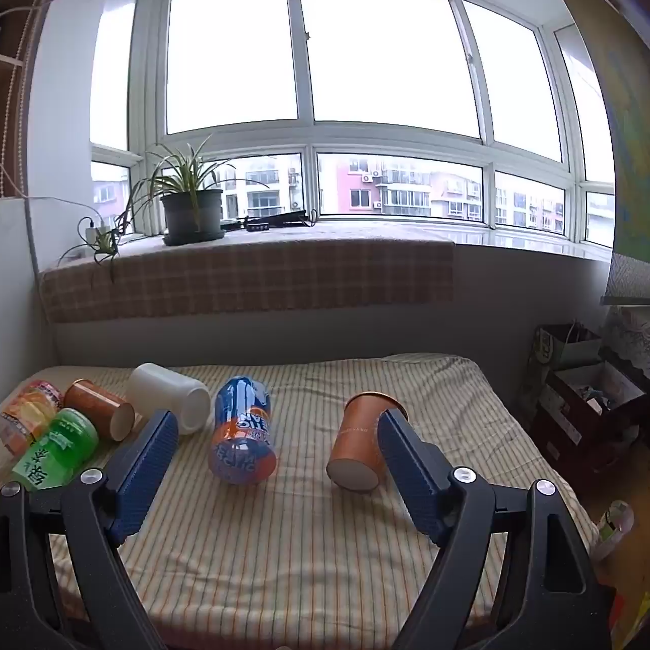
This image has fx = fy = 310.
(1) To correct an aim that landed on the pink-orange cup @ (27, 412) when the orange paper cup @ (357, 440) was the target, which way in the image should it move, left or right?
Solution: right
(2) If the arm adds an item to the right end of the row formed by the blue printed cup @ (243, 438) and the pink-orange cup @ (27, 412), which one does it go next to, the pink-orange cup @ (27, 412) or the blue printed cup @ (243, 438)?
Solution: the blue printed cup
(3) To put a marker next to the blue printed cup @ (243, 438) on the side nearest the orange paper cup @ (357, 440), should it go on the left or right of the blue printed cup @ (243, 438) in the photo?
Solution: right
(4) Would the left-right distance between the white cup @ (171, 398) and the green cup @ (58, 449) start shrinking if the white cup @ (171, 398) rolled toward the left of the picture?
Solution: yes
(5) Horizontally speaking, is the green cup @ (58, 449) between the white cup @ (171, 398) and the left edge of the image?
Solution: yes
